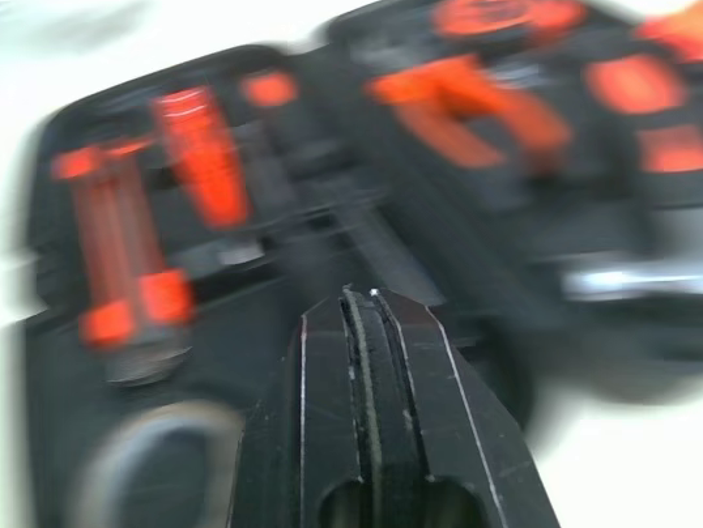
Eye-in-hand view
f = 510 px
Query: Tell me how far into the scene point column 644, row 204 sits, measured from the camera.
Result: around 182 millimetres
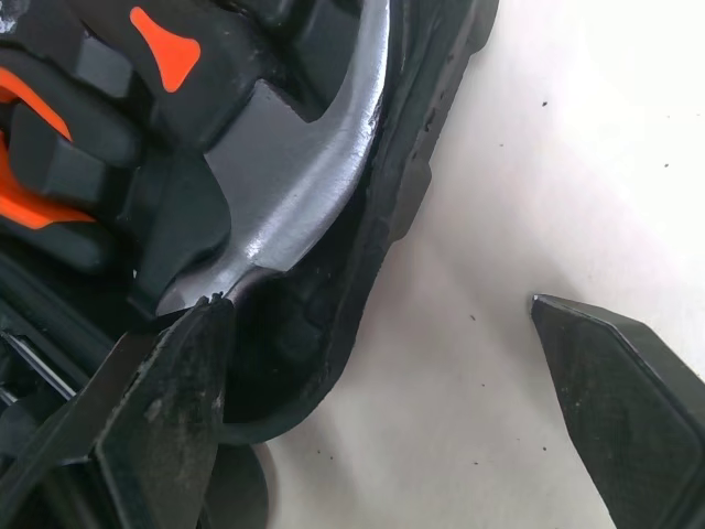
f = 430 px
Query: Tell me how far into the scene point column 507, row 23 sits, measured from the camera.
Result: around 103 millimetres
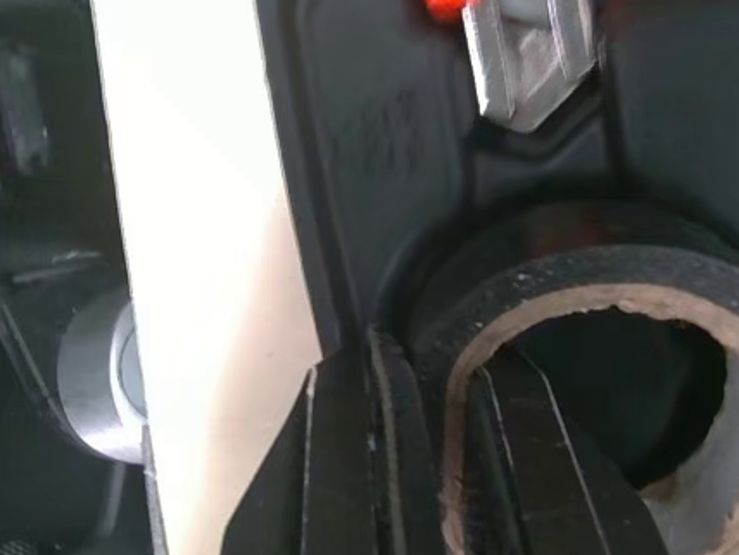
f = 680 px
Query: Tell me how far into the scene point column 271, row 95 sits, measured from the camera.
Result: around 96 millimetres
